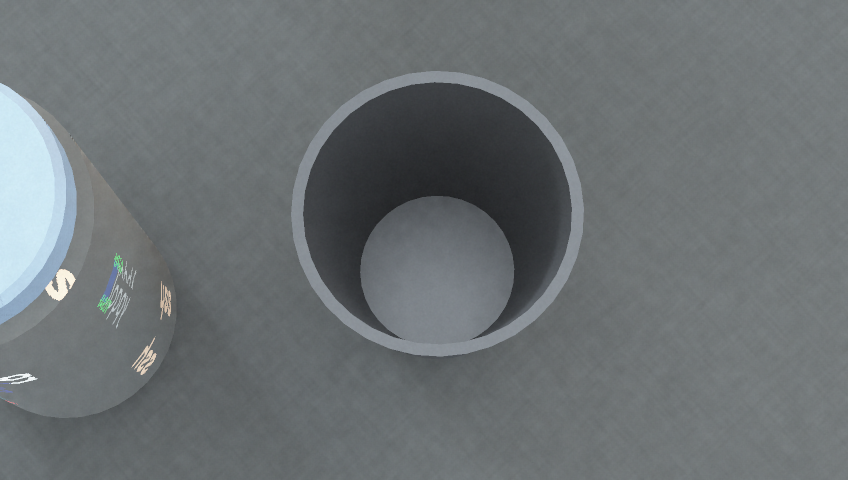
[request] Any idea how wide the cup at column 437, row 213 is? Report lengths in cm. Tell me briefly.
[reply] 7.2 cm wide.
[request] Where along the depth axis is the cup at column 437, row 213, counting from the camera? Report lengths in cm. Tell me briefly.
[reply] It's roughly 51.8 cm from the lens.
